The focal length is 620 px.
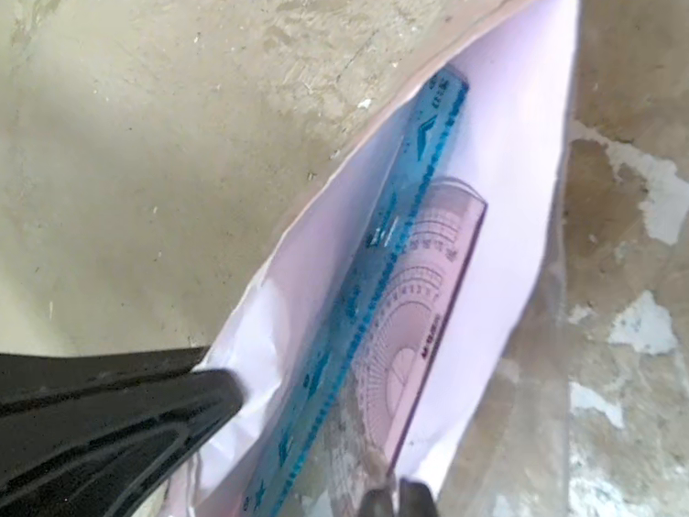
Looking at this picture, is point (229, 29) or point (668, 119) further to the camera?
point (229, 29)

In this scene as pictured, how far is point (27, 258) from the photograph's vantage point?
38.2 centimetres

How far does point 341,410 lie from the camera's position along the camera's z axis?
16.4 centimetres

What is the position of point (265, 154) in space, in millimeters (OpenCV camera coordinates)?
(-31, -40, 245)

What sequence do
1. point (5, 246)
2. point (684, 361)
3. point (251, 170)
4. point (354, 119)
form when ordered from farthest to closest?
point (5, 246)
point (251, 170)
point (354, 119)
point (684, 361)

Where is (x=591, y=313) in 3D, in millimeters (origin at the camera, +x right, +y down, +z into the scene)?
(63, 12, 155)

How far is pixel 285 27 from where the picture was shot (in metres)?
0.24

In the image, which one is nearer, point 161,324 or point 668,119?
point 668,119

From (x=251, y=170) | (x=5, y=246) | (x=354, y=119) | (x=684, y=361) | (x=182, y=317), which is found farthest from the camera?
(x=5, y=246)

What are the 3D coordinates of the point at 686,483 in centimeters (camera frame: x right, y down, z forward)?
(7.7, 4.6, 14.0)

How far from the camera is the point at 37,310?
36.9 centimetres

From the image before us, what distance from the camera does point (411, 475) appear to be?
0.15 meters

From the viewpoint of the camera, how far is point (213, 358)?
0.15 m

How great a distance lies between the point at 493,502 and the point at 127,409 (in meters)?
0.10

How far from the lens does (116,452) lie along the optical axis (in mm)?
146

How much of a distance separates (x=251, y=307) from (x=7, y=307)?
12.15 inches

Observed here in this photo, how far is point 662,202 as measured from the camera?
0.14 metres

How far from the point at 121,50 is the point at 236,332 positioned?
23.7cm

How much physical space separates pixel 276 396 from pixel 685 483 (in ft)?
0.31

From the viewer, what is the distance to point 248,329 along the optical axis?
0.15 m

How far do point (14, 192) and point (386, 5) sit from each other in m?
0.30

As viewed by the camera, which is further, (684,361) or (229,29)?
(229,29)

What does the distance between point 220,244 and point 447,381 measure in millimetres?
147
